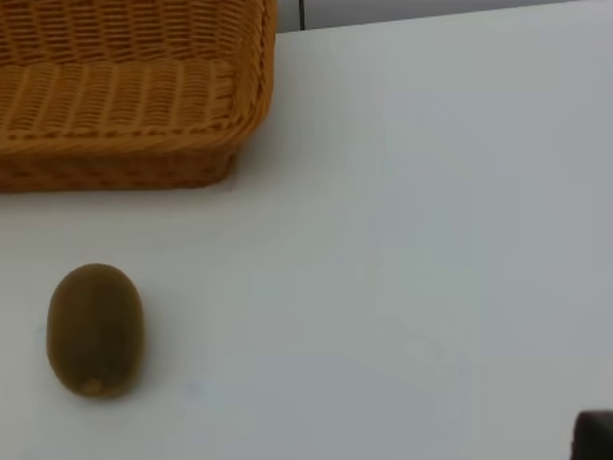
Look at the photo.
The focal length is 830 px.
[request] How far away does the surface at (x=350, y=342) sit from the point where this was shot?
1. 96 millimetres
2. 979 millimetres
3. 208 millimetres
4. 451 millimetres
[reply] 4
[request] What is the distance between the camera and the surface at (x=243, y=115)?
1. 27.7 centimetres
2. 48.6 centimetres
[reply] 2
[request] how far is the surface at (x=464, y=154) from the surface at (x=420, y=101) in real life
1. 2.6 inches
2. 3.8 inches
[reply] 1
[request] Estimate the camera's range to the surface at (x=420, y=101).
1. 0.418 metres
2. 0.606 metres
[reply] 2
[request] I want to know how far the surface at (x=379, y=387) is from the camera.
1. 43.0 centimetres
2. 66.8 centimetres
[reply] 1
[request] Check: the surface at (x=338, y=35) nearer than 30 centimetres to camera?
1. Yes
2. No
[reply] 2
